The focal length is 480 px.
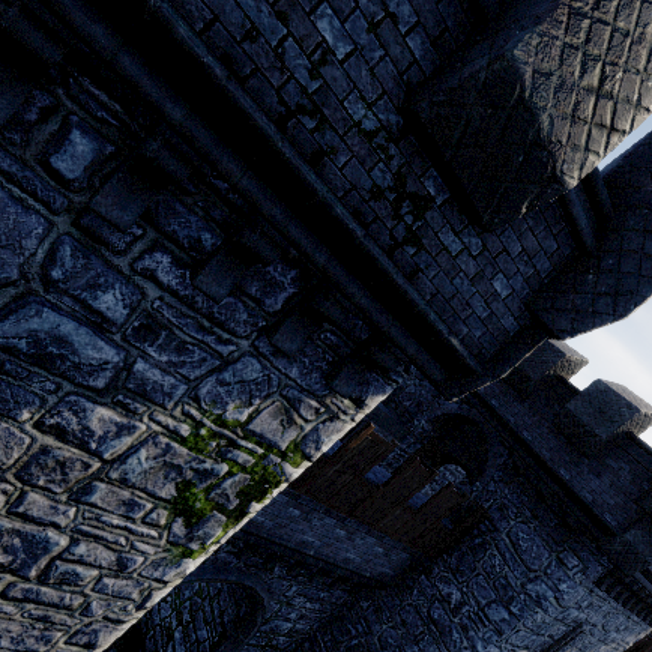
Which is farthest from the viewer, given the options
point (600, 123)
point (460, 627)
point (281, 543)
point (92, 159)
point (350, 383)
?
point (460, 627)

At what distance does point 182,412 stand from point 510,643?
1278cm

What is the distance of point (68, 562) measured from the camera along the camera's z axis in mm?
5489

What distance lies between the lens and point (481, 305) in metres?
5.04

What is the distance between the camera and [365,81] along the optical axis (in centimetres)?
338

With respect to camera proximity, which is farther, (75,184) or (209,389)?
(209,389)

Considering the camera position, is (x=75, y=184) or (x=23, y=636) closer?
(x=75, y=184)

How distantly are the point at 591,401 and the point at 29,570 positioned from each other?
44.1ft

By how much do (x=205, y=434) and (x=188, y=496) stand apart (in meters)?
0.96

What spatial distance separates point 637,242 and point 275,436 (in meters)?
4.43

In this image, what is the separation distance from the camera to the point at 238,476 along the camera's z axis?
5.78m

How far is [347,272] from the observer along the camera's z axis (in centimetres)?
435

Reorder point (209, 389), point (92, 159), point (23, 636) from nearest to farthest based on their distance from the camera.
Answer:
1. point (92, 159)
2. point (209, 389)
3. point (23, 636)

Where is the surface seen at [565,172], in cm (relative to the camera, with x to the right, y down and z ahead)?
(187, -121, 382)

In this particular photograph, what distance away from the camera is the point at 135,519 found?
18.1 ft

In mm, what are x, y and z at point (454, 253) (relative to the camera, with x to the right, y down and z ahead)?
(1194, -683, 4530)

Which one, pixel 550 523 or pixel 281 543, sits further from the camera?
pixel 550 523

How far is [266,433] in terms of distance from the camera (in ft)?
18.3

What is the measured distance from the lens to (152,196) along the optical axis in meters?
3.60

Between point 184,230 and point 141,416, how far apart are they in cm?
202

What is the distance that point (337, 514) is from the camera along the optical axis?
39.2 feet

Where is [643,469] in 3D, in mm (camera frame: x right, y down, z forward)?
(7977, 3608, 12450)

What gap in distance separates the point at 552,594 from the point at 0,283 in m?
14.3
